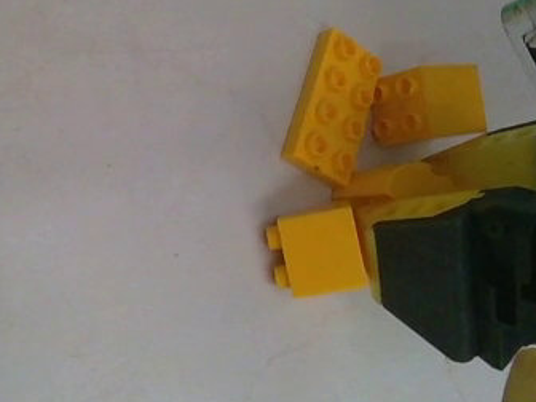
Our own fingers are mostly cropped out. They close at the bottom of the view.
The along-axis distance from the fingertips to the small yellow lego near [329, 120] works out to 6.9 in.
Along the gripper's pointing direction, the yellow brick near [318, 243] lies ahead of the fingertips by 5.3 in.
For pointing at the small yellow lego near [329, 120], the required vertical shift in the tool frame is down.
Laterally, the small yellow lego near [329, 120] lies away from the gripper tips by 2.4 in right.
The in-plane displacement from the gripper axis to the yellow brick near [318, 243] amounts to 2.0 in right and 2.6 in down.
